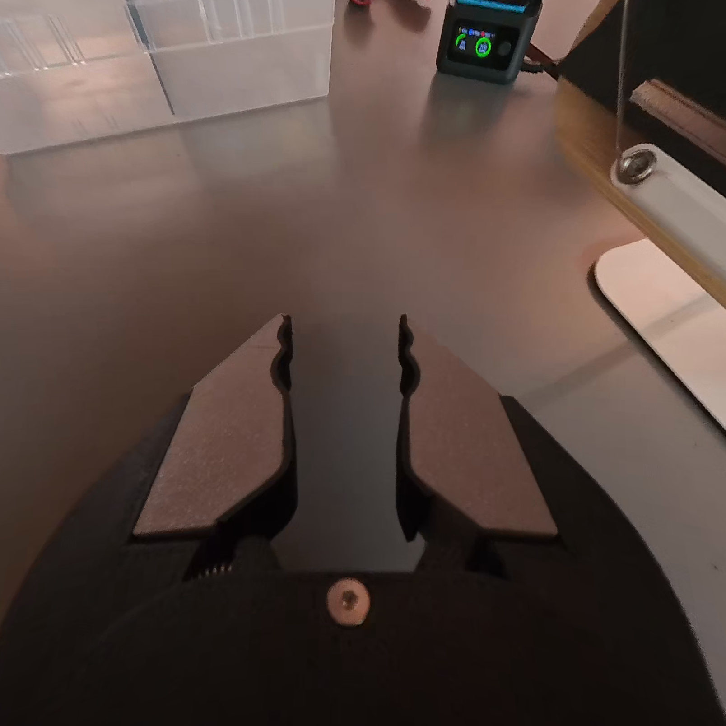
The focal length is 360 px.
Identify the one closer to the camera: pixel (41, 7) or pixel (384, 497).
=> pixel (384, 497)
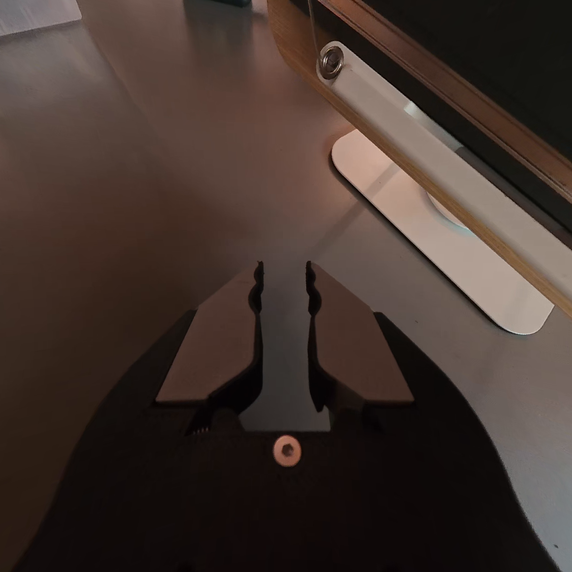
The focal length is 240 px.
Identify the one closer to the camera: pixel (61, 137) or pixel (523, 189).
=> pixel (523, 189)
